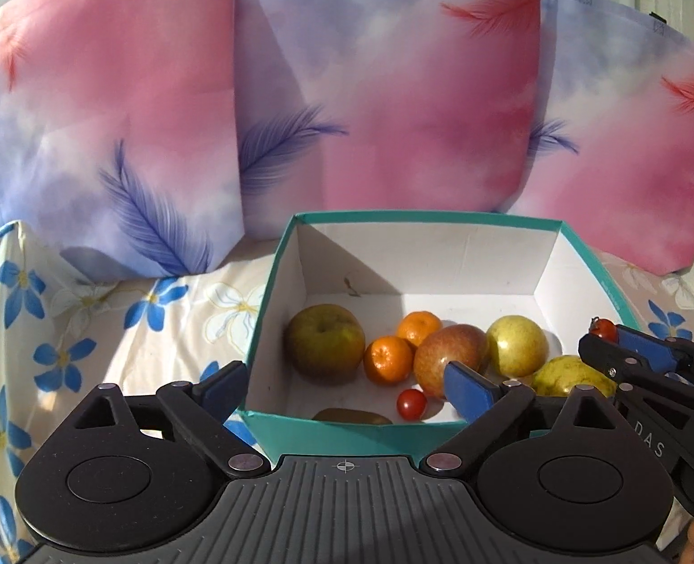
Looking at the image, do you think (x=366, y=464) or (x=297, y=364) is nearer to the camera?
(x=366, y=464)

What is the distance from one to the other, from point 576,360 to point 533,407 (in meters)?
0.159

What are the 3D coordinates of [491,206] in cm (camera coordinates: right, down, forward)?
(22.5, -11.7, 48.2)

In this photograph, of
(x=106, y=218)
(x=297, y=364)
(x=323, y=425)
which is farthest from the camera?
(x=106, y=218)

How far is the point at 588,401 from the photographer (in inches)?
2.96

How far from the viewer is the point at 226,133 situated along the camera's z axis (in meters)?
0.332

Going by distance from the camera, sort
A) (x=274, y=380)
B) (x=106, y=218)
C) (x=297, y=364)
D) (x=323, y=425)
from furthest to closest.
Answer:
(x=106, y=218), (x=297, y=364), (x=274, y=380), (x=323, y=425)

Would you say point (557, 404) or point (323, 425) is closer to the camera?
point (557, 404)

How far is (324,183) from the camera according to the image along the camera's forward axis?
1.400 ft

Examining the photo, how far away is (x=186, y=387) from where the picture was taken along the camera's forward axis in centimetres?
9.5

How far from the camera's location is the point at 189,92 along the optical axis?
29.3 cm

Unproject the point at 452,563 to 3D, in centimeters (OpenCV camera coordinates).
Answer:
(1.6, 4.2, 3.5)

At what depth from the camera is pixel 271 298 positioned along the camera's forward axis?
0.245 m

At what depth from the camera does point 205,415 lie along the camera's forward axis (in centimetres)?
7.7

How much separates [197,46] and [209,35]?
0.053 ft

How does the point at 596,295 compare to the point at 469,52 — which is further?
the point at 469,52

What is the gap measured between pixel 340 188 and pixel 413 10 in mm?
253

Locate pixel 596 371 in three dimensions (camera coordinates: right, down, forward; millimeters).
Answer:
(173, 62, 180)

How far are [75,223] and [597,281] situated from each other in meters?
0.598

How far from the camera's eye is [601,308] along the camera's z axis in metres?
0.239

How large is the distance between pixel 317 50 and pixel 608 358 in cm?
39.0

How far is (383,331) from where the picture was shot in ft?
1.106

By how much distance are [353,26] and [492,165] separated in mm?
269
